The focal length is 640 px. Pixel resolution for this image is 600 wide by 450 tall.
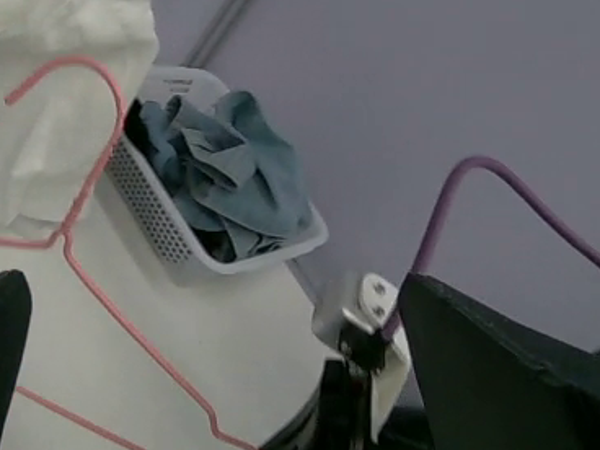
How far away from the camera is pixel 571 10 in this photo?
818 millimetres

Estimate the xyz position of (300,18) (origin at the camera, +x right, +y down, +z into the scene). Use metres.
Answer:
(0.000, -0.341, 1.049)

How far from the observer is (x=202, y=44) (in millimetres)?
1159

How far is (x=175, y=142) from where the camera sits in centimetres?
80.3

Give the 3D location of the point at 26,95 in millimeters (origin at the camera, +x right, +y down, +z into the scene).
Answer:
(-256, -122, 568)

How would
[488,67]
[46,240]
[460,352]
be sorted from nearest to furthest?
[460,352]
[46,240]
[488,67]

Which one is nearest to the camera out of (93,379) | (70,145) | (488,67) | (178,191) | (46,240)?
(70,145)

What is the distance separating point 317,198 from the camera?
3.532 feet

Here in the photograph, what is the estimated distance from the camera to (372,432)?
0.330m

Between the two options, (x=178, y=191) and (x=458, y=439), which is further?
(x=178, y=191)

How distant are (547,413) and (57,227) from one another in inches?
29.30

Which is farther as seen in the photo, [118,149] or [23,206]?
[118,149]

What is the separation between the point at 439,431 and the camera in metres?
0.134

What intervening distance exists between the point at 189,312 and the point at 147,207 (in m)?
0.147

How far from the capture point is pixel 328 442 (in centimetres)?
34.4

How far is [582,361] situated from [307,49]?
0.998m

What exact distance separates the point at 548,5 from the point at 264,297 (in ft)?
1.765

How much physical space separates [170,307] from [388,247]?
0.372 metres

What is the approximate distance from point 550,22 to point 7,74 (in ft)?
2.156

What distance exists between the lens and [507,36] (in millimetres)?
865

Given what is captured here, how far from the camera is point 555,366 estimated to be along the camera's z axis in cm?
9.6

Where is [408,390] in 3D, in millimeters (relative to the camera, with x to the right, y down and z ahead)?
(54, 83, 331)

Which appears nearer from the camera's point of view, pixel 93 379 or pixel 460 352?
pixel 460 352
